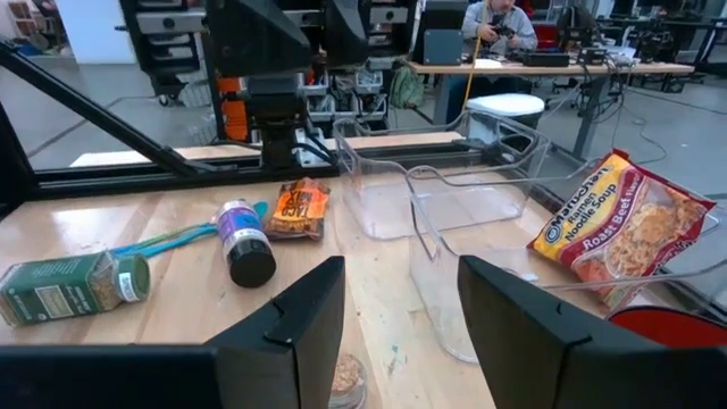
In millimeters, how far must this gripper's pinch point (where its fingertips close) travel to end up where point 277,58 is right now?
138

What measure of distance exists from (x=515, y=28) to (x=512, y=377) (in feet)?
8.86

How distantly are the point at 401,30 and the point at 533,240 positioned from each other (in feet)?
0.93

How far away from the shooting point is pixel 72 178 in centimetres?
54.0

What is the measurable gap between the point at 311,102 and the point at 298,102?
1608mm

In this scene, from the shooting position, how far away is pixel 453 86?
231.9cm

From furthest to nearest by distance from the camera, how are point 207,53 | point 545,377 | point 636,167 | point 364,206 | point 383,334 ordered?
point 364,206 → point 636,167 → point 383,334 → point 207,53 → point 545,377

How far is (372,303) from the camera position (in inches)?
13.85

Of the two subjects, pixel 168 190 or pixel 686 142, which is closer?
pixel 168 190

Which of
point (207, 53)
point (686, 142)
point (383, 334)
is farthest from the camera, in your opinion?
point (686, 142)

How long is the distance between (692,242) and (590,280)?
0.09 metres

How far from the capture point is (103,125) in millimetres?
485

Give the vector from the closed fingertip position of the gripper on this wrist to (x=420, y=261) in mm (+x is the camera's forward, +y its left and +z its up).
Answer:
(278, -48, -42)

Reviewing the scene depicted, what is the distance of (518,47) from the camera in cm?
229.9

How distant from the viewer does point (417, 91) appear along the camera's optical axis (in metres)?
3.69

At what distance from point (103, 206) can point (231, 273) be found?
28.3 centimetres

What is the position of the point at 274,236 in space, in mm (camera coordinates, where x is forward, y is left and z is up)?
(440, 110, -38)

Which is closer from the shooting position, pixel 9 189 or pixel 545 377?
pixel 545 377

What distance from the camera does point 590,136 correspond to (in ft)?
8.77

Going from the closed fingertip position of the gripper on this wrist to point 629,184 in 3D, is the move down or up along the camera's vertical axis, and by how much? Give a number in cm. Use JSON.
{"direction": "up", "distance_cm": 3.8}

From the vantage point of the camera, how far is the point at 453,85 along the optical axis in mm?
2316

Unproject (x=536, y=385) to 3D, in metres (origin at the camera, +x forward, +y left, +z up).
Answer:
(0.066, -0.031, -0.033)

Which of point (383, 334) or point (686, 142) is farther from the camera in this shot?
point (686, 142)

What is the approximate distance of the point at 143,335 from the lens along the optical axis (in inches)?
12.29

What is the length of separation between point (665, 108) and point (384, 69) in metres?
3.71

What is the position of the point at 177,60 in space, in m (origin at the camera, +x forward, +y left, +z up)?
(0.225, 0.116, 0.089)

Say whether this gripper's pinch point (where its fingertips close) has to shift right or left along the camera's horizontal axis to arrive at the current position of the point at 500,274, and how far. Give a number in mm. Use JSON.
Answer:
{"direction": "right", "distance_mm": 22}
